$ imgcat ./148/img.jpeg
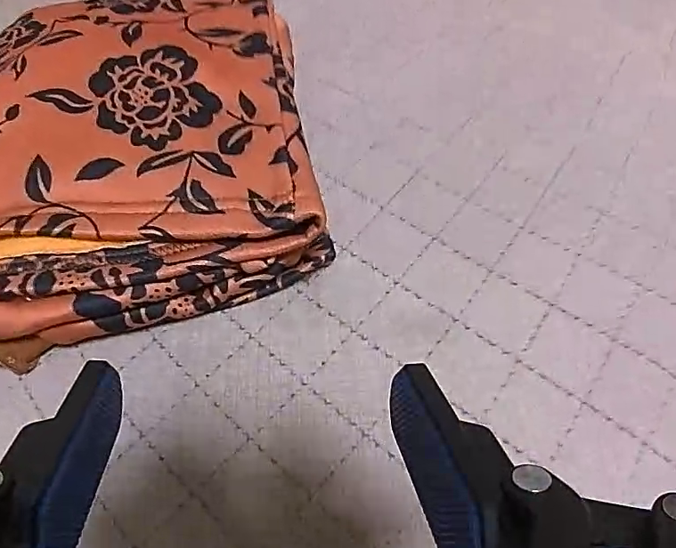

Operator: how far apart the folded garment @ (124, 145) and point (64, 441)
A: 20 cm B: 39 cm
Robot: A
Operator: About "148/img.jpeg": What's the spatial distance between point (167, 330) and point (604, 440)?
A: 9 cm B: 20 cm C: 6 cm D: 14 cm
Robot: B
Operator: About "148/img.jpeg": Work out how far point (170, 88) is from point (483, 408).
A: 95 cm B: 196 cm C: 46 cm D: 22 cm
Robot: D
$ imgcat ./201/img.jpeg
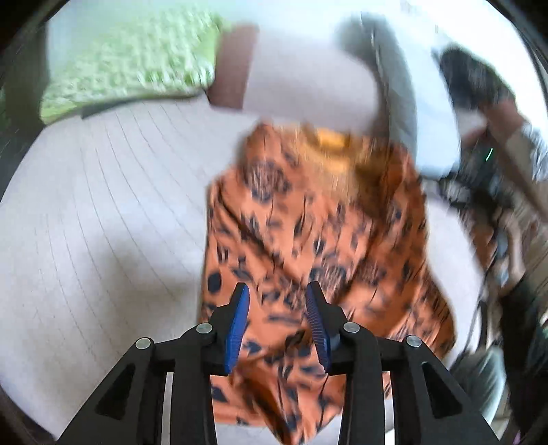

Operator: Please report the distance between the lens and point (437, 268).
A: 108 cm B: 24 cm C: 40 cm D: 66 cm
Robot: C
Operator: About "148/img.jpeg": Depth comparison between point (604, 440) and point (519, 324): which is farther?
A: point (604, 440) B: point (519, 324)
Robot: B
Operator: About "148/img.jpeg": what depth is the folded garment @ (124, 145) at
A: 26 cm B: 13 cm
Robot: A
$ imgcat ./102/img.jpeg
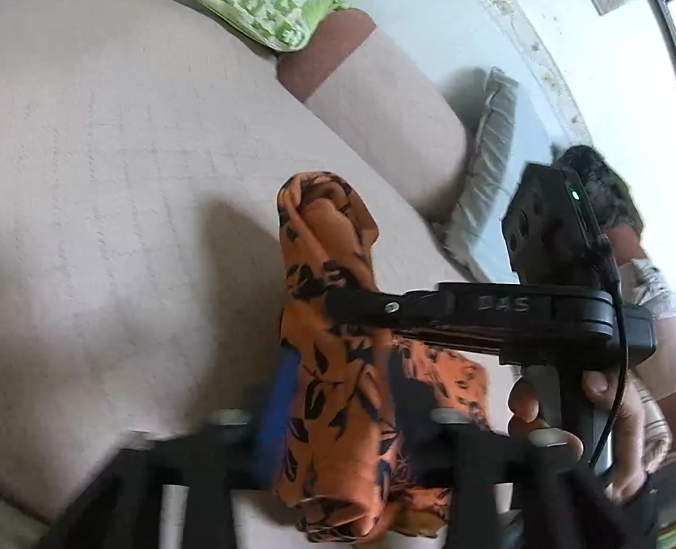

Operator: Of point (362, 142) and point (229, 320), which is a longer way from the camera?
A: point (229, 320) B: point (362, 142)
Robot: B
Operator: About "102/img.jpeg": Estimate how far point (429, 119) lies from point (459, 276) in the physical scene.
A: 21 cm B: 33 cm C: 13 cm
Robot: B
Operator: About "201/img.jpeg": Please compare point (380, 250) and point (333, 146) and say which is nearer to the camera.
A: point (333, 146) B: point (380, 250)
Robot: B
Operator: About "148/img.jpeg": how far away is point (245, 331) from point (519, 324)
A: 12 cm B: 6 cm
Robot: A
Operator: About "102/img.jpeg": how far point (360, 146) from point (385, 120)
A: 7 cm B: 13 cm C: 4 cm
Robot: A
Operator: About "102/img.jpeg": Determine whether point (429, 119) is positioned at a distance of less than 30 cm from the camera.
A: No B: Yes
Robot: A
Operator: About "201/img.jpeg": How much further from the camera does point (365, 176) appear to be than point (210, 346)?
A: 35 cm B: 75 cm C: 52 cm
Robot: A
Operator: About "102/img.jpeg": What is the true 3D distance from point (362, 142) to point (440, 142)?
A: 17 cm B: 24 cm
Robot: A
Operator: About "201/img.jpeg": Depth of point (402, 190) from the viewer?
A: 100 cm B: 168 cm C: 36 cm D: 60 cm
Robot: C
